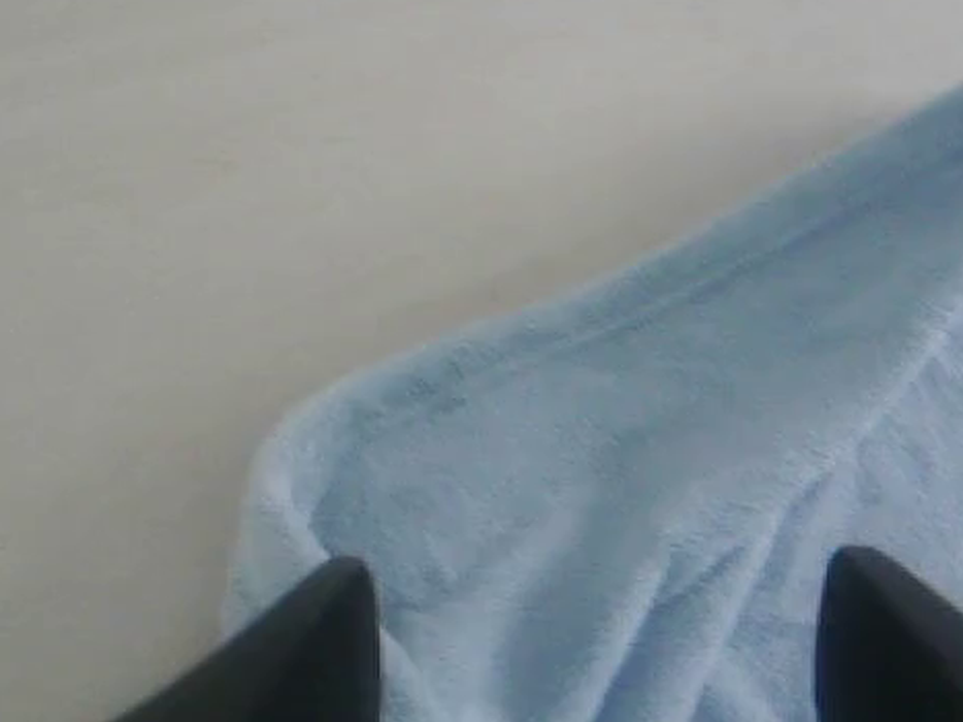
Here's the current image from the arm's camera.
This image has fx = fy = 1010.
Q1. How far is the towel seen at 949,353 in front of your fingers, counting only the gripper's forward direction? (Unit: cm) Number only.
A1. 30.0

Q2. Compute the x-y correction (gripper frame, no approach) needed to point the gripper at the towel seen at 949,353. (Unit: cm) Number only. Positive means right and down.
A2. (+14.2, +5.7)

